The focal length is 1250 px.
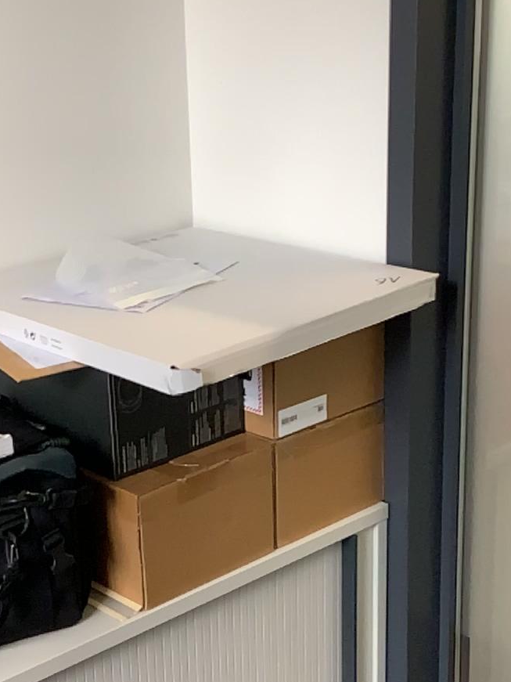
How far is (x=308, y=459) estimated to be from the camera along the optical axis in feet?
6.03

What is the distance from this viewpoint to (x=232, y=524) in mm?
1761

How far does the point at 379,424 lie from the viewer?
75.6 inches

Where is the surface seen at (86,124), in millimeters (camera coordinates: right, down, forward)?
(-270, -343, 1993)

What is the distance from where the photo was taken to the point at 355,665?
6.61ft

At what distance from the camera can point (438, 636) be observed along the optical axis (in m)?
2.07

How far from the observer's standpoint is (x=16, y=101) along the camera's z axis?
189 cm

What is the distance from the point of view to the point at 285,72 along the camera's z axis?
6.41 ft

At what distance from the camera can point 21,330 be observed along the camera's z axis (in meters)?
1.66

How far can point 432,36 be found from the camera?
1.79 meters

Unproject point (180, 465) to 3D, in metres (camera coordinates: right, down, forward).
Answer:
(-0.10, 0.17, 1.67)

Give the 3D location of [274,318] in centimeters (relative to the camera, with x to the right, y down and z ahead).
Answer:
(2, -3, 164)
